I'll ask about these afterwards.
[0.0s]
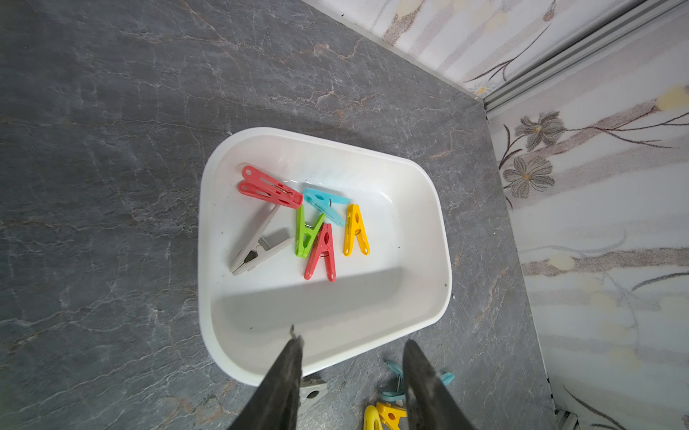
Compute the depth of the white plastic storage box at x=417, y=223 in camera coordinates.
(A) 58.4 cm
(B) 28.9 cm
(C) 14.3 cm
B
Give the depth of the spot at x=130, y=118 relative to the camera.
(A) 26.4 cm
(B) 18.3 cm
B
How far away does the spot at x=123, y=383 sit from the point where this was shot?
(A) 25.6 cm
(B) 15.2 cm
B
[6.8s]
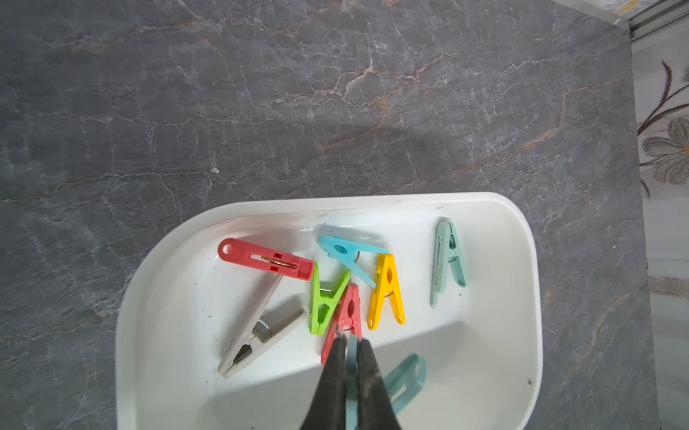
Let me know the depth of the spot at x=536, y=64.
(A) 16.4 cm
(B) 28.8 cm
B
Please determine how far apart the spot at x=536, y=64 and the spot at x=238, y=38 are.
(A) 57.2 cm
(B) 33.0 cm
B
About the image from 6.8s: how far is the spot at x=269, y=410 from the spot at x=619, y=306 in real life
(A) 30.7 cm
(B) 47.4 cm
B
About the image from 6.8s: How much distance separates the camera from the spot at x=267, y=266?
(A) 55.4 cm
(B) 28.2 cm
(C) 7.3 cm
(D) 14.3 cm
D
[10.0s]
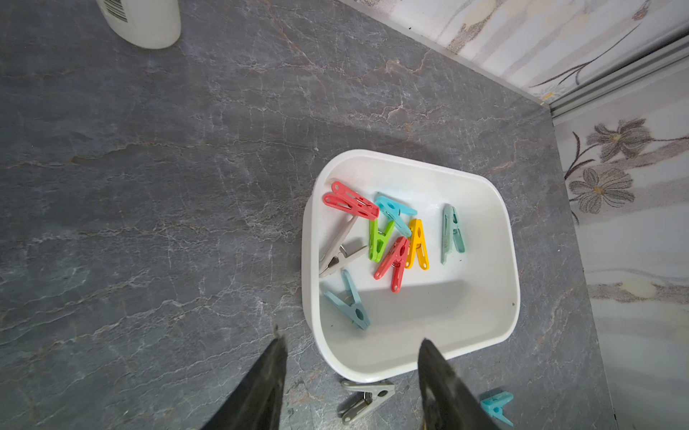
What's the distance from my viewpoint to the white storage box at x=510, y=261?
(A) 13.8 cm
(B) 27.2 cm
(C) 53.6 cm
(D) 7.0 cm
B
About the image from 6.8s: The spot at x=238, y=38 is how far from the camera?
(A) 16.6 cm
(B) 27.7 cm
A
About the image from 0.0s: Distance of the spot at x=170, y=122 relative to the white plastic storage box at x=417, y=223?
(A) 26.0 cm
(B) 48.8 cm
A
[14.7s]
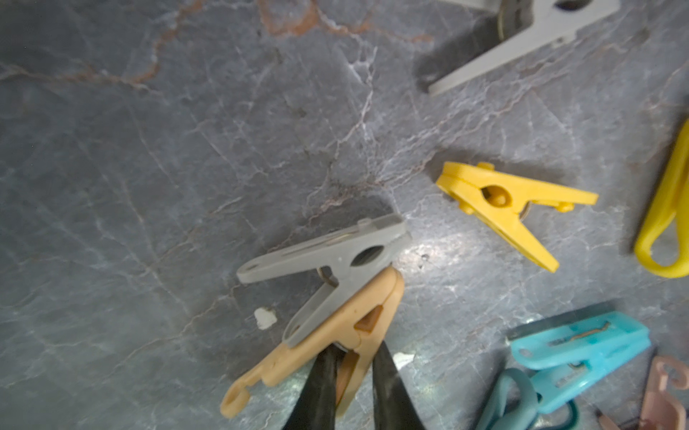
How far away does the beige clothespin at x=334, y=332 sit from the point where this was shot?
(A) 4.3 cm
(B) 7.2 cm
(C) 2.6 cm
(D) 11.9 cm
B
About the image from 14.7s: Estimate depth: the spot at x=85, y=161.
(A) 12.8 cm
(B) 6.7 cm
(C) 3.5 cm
B
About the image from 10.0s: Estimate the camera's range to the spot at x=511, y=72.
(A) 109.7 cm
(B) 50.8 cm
B
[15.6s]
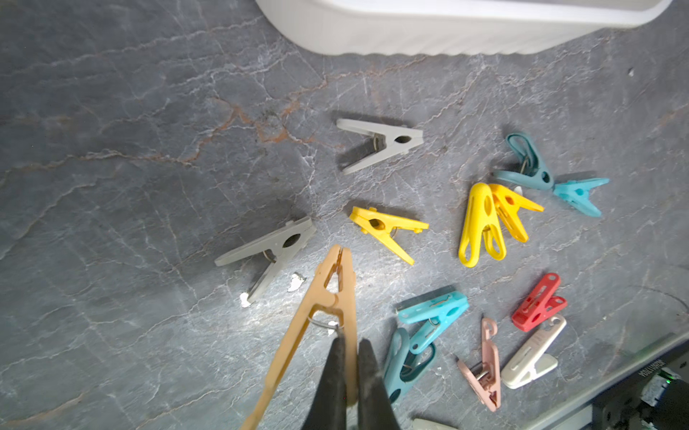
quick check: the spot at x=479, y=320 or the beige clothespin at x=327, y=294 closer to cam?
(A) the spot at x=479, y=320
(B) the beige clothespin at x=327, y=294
B
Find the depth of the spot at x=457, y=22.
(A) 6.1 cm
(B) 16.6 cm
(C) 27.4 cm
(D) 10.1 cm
D
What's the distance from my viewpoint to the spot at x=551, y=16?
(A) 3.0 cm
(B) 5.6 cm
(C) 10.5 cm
C
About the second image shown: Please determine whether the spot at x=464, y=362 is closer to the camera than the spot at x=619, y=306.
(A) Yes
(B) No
A
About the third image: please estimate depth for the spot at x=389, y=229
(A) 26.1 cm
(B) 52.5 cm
A
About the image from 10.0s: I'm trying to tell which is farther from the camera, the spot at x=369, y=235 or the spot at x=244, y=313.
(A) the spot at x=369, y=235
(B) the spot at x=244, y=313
A
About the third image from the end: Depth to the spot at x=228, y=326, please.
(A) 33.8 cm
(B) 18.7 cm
B
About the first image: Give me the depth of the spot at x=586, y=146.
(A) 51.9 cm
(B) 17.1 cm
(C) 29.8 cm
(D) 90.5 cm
A
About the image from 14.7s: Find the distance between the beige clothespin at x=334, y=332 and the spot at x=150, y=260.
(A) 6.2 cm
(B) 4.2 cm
A
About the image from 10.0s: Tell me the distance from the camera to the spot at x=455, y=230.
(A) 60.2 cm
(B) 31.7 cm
B
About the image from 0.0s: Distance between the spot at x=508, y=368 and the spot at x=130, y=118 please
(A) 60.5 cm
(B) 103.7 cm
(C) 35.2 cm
A
